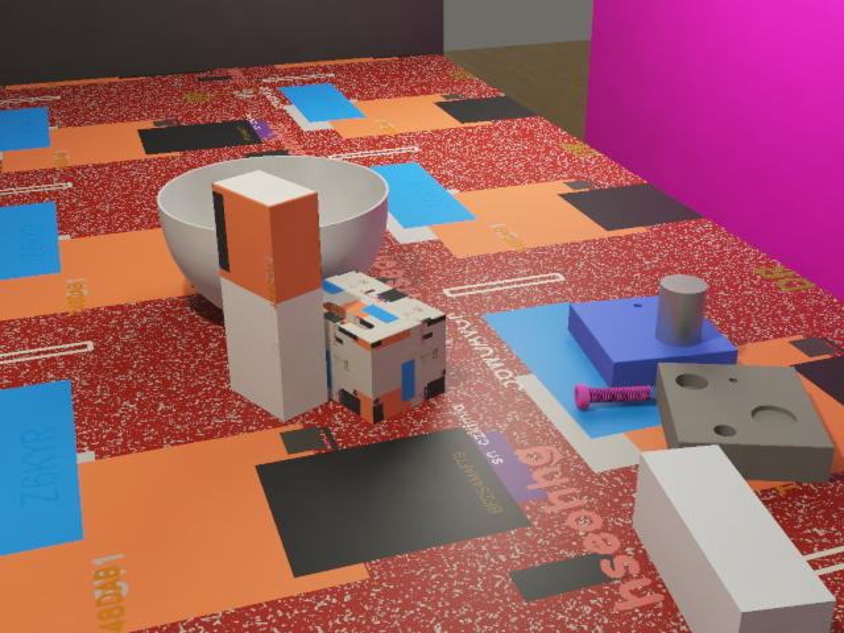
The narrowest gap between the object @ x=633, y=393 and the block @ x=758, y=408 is 0.4 cm.
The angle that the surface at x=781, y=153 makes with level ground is 90 degrees.
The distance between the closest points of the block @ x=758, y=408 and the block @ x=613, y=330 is 1.0 cm.
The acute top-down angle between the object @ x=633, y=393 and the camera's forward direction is 85 degrees.
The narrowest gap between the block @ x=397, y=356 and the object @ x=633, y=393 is 8.3 cm.
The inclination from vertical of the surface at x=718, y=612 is 0 degrees.
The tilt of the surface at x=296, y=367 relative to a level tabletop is 90 degrees.
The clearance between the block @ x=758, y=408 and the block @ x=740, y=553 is 3.7 cm.
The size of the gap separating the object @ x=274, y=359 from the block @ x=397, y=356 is 0.5 cm.
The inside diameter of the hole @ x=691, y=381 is 2.0 cm.
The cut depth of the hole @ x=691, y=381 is 0.9 cm.
